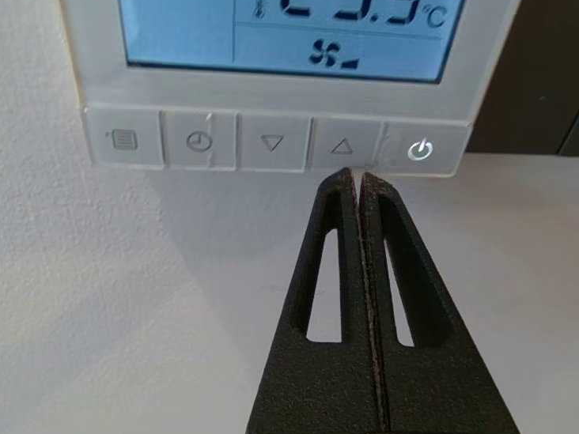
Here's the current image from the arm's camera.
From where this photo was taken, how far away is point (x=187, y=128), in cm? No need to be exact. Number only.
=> 11
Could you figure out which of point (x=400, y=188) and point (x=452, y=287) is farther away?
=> point (x=452, y=287)
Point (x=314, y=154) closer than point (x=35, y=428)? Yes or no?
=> yes
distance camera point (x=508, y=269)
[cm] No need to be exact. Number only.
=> 17
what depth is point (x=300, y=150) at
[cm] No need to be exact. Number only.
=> 12
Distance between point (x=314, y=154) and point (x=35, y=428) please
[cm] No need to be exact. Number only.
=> 17
